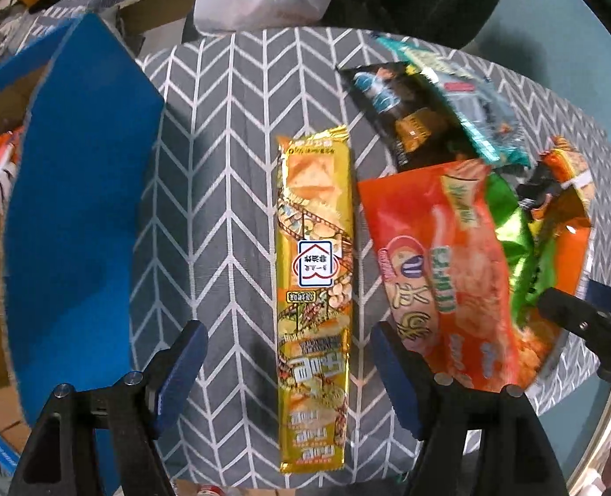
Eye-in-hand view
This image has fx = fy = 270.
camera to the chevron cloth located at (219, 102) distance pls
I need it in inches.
6.5 in
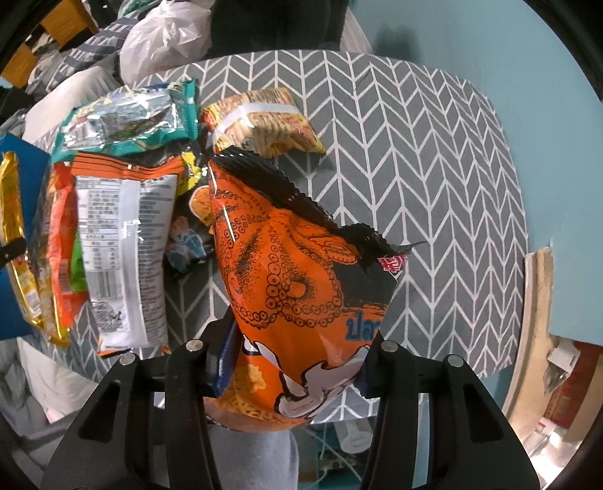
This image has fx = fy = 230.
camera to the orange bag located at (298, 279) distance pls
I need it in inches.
3.0 in
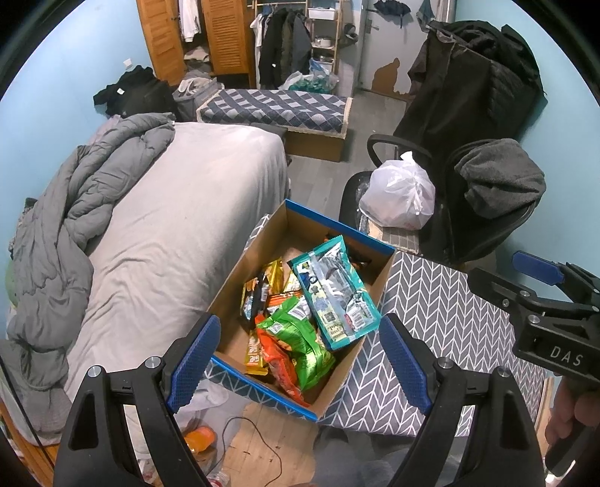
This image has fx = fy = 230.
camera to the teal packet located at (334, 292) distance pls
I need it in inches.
12.8 in
